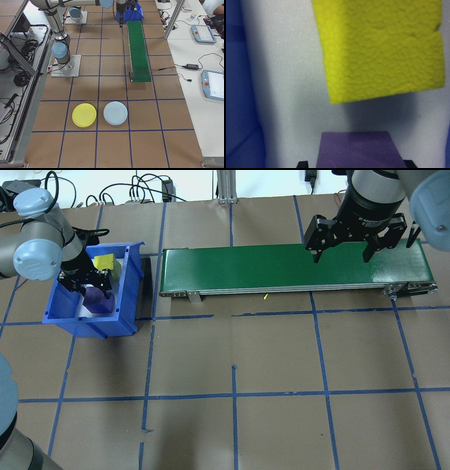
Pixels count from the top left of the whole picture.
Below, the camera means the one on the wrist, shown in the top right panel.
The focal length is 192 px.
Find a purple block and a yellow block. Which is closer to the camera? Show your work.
Purple block: pixel (361, 166), depth: about 12.1 cm
Yellow block: pixel (380, 49), depth: about 9.2 cm
Compare the depths: 9.2 < 12.1
Closer: yellow block
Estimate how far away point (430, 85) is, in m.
0.10
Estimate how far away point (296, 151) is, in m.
0.18
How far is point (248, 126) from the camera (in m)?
0.15
